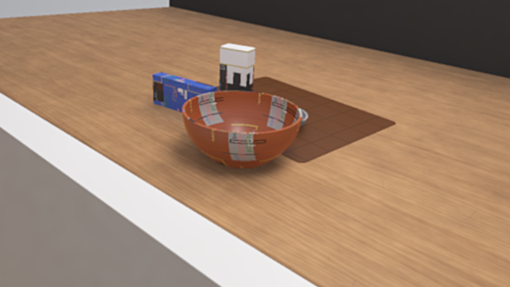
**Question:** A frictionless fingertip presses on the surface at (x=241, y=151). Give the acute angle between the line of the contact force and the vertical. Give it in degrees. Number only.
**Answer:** 67

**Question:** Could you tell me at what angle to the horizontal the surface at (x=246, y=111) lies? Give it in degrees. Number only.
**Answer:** 66

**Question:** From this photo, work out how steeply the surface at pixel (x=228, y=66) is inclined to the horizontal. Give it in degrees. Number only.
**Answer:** 90

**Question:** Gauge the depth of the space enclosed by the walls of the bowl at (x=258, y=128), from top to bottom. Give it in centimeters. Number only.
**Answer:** 6.9

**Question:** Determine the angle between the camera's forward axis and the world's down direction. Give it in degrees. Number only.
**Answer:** 65

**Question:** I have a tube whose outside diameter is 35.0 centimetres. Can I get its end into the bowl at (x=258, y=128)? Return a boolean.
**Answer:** false

